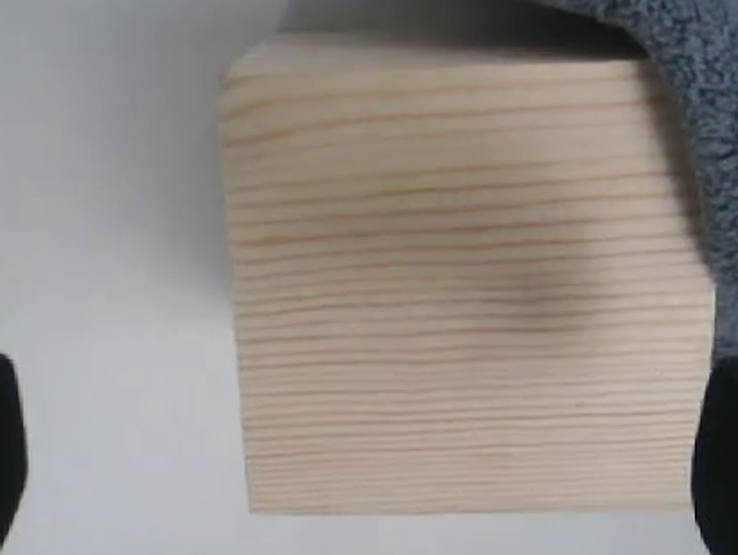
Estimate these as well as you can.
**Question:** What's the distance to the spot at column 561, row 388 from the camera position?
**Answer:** 153 millimeters

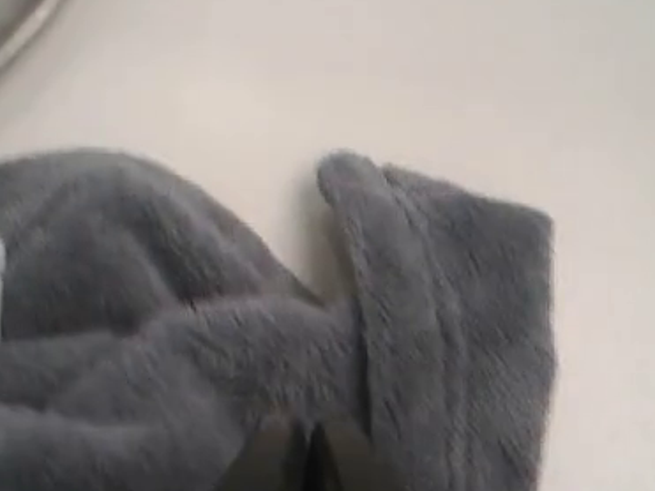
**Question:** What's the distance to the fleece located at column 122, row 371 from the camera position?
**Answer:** 214 millimeters

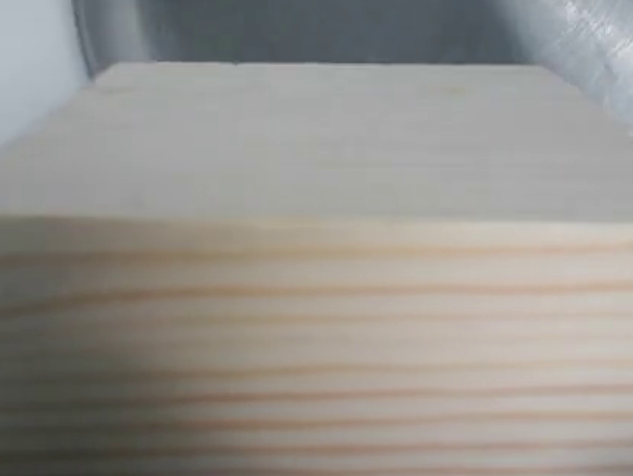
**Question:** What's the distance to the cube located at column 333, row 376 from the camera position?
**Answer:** 67 millimeters

